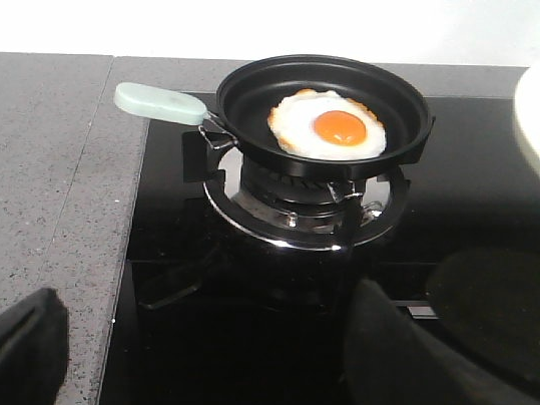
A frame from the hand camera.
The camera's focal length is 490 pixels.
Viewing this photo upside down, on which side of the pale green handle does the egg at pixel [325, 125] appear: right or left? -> left
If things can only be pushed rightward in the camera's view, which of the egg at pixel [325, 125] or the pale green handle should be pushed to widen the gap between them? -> the egg
